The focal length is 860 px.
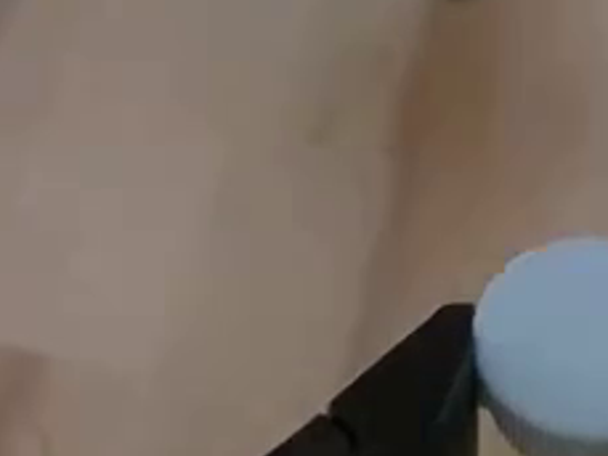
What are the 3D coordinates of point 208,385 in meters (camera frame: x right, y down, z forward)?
(-0.021, 0.037, 0.212)

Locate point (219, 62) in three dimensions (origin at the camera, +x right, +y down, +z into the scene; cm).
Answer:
(-2.1, -4.4, 23.7)

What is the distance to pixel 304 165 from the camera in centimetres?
22.3

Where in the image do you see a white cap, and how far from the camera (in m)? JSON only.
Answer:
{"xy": [585, 351], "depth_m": 0.091}

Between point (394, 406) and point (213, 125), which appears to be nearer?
point (394, 406)

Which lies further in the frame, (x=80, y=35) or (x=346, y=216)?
(x=80, y=35)

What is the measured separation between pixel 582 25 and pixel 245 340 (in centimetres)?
11.9

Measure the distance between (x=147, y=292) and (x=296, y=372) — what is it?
0.137ft

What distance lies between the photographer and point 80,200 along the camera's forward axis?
0.763 ft

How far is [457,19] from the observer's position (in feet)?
0.746

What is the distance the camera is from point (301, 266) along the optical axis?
0.216 meters

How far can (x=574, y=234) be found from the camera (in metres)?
0.204

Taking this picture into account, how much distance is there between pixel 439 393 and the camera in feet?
0.265

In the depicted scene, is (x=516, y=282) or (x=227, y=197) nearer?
(x=516, y=282)

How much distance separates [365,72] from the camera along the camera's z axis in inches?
8.97

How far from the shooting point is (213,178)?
0.227m

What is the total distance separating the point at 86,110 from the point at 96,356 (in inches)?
2.55

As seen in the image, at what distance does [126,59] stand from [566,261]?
171 mm
